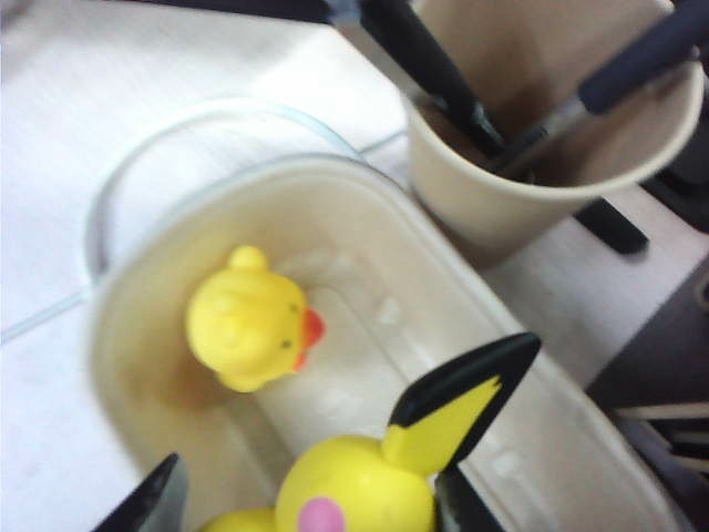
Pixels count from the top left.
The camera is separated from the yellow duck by 14 cm.
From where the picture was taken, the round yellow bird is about 8 cm away.
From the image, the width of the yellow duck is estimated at 4 cm.
